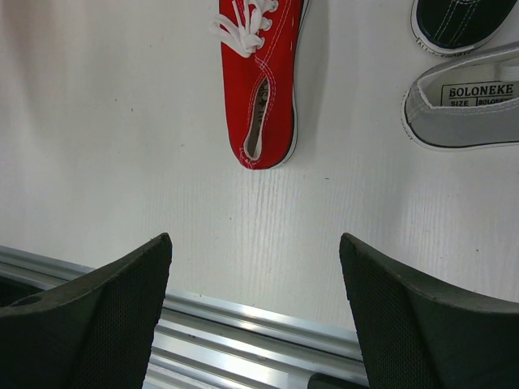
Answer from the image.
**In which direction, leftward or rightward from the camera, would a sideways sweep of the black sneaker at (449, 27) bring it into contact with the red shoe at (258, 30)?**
leftward

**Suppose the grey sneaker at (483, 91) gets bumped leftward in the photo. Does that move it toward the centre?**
yes

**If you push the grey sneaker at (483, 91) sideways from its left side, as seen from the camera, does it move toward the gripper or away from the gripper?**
away from the gripper

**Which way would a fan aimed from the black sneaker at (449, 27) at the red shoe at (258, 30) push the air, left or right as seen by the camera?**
left

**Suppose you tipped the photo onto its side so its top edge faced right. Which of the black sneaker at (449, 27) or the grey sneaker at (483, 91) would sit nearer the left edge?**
the grey sneaker

